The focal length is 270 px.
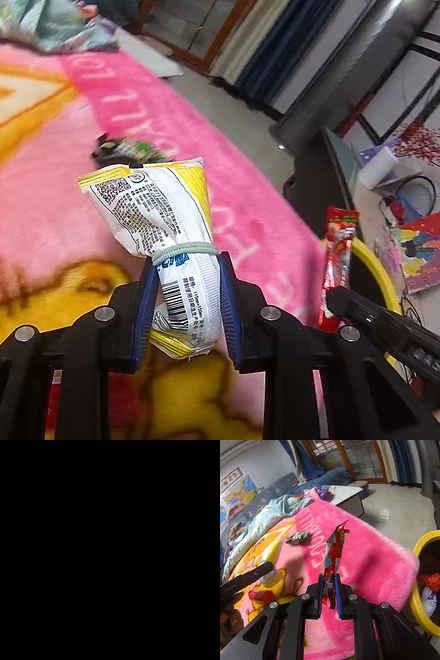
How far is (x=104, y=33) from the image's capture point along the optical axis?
0.32 metres

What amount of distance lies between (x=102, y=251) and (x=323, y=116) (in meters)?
1.90

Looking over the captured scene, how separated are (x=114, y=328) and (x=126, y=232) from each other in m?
0.05

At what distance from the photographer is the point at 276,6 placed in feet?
4.62

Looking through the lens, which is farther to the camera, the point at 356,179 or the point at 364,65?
the point at 364,65

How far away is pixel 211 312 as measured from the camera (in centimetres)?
10.7

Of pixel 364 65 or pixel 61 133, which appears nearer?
pixel 61 133

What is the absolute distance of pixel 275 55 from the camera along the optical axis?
1.66m

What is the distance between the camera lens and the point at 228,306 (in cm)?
9.2

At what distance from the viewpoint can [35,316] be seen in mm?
114

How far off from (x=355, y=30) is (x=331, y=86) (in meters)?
0.47

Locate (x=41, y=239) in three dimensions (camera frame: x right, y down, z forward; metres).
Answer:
(-0.111, 0.014, 0.140)

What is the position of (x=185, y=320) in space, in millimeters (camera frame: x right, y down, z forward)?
(-13, 41, 102)

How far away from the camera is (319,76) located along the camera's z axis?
1574mm

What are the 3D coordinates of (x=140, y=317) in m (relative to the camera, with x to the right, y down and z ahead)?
(-0.023, 0.030, 0.075)

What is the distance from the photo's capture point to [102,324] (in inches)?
2.66

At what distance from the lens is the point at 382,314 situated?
151mm

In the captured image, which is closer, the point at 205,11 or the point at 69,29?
the point at 69,29

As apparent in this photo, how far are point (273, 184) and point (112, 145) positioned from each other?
4.584 feet

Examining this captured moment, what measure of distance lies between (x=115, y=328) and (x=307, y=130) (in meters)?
1.96

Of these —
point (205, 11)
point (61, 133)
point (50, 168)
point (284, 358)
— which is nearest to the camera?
point (284, 358)

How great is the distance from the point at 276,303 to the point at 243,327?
15.2 cm

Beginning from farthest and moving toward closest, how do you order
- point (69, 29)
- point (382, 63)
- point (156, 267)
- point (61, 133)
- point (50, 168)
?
point (382, 63), point (69, 29), point (61, 133), point (50, 168), point (156, 267)
